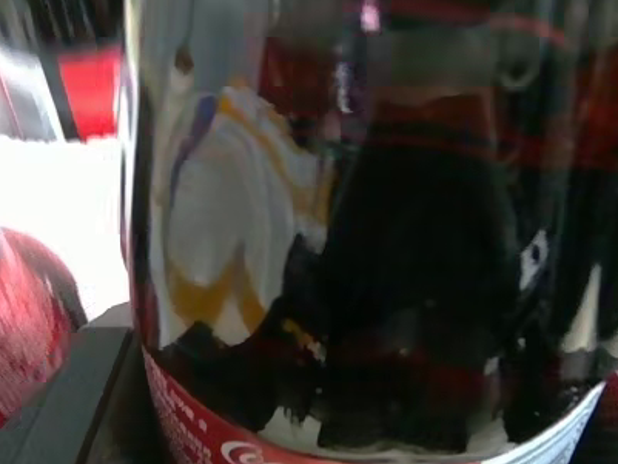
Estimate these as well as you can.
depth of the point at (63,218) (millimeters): 135
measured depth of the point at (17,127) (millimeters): 148
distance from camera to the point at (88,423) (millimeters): 62
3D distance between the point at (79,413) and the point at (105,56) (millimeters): 104
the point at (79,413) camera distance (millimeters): 63
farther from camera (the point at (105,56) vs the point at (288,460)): point at (105,56)
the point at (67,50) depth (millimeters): 141
